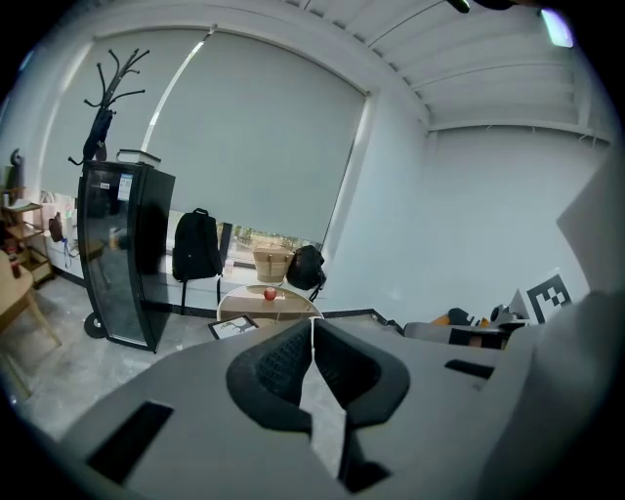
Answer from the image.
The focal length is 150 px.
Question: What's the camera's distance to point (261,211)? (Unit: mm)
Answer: 1190 mm

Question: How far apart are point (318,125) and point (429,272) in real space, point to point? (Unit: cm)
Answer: 194.9 cm

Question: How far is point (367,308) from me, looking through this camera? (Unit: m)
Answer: 1.859 m

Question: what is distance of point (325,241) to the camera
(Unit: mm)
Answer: 1524 mm

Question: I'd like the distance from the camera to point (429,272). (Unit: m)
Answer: 1.441 m

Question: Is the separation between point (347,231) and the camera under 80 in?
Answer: Yes

